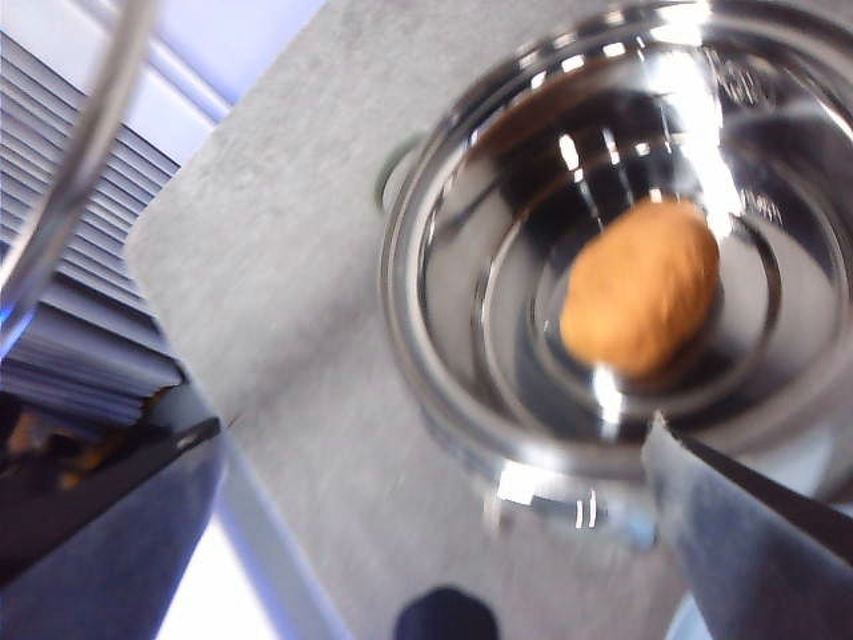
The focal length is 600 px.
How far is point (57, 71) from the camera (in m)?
1.145
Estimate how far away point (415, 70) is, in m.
0.579
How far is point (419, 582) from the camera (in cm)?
37.9
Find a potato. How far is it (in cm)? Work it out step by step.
Position in the image: (643, 287)
Opposite edges: (576, 357), (703, 220)
Size in pixels = sqrt((703 - 576)^2 + (357 - 220)^2) = 187 px
True size: about 8.9 cm
Depth = focal length * true size / size in pixels = 600 * 8.9 / 187 = 28.6 cm
